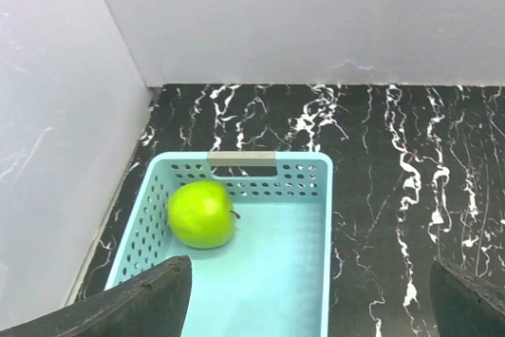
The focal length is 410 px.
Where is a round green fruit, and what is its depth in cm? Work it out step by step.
Pixel: (202, 215)
Opposite edges: (190, 183), (211, 247)
Span in pixels = √((211 - 190)² + (247 - 183)²) = 67 px
Actual span ≈ 7.6 cm
Distance from the camera = focal length · actual span / span in pixels = 410 · 7.6 / 67 = 46.5 cm
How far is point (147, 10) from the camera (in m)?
0.58
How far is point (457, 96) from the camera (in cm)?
62.9
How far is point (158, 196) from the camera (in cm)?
48.0
